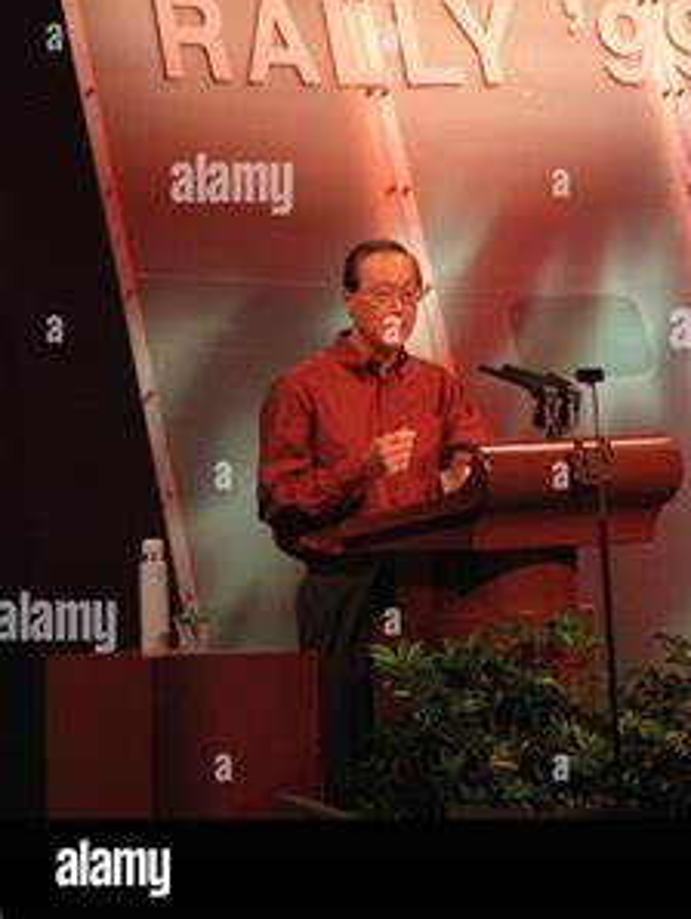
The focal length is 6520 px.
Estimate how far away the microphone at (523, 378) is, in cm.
1476.6
